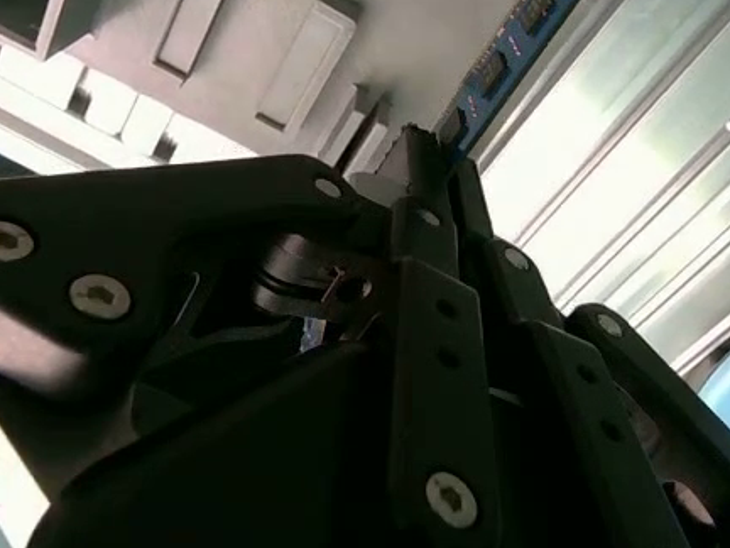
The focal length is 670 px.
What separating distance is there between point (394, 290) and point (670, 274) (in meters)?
0.259

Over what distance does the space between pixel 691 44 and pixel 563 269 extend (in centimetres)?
11.5

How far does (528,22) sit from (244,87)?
14.7cm

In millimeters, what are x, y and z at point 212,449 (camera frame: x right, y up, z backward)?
(-16, -18, -70)

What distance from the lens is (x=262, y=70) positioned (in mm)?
261

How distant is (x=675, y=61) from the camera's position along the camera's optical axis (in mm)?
256

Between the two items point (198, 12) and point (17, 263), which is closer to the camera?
point (17, 263)

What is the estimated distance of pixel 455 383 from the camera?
0.278ft

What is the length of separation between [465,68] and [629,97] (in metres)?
0.070

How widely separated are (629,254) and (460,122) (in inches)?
7.33

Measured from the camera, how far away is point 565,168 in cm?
28.6

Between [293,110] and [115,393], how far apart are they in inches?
7.83

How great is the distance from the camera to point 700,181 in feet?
0.939

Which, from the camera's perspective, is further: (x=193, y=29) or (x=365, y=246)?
(x=193, y=29)

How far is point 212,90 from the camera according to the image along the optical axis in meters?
0.267

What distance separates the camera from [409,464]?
7.0cm

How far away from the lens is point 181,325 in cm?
10.0

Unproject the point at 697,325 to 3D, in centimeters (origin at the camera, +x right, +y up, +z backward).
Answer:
(16.6, -2.6, -33.2)

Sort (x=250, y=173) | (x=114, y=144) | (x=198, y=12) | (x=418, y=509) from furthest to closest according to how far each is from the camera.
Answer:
1. (x=114, y=144)
2. (x=198, y=12)
3. (x=250, y=173)
4. (x=418, y=509)

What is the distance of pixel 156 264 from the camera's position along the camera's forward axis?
8.4 centimetres

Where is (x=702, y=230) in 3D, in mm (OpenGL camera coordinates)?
(154, 20, -301)

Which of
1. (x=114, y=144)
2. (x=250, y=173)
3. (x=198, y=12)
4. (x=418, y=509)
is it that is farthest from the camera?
(x=114, y=144)

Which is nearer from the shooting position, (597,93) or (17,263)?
(17,263)
